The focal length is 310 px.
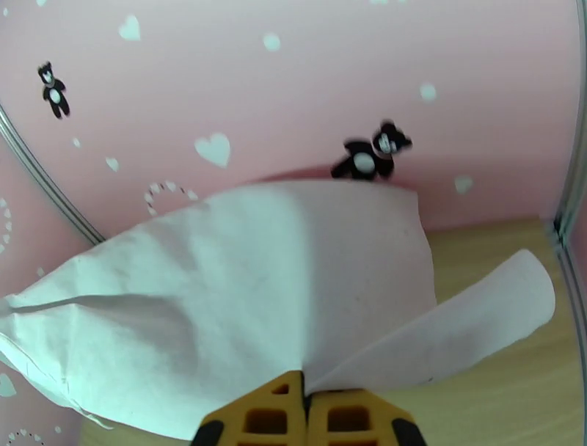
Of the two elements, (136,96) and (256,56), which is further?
(136,96)

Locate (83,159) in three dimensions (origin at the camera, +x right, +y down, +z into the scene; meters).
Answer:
(-0.515, -0.165, 0.554)

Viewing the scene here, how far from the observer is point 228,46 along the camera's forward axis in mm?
360

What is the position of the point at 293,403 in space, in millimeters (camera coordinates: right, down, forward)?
(-3, 44, 69)

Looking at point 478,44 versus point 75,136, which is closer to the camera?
point 478,44

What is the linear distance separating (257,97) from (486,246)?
0.468m

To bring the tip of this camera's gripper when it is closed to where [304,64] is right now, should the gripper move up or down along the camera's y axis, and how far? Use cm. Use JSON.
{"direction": "up", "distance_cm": 27.2}

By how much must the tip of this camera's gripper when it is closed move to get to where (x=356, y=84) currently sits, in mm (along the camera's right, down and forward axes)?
(67, -248, 294)

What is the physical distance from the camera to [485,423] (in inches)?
12.22

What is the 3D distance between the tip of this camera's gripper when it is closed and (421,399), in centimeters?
38.8

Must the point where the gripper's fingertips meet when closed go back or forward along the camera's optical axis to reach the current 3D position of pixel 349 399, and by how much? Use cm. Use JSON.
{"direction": "back", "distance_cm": 2.0}

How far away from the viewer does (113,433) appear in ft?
1.557

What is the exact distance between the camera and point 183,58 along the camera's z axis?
14.81 inches

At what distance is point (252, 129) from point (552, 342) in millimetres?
596

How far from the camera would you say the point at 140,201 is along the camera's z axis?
0.632 meters

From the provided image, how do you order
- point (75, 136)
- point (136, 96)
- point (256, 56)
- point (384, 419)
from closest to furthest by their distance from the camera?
point (384, 419)
point (256, 56)
point (136, 96)
point (75, 136)

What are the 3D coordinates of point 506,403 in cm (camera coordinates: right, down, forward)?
(29.3, 25.2, 31.5)

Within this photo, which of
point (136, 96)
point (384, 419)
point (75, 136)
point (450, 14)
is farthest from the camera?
point (75, 136)

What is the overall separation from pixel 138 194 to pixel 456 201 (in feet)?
2.163

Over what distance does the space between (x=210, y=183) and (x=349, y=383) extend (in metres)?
0.540

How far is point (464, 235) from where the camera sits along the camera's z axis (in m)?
0.530

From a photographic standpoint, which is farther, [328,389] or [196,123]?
[196,123]

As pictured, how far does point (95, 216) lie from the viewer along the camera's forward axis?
0.708 m

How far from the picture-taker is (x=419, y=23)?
0.972 feet

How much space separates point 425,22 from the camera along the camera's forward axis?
11.51 inches

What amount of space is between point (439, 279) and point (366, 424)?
48.2 centimetres

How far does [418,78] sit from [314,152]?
20.3 cm
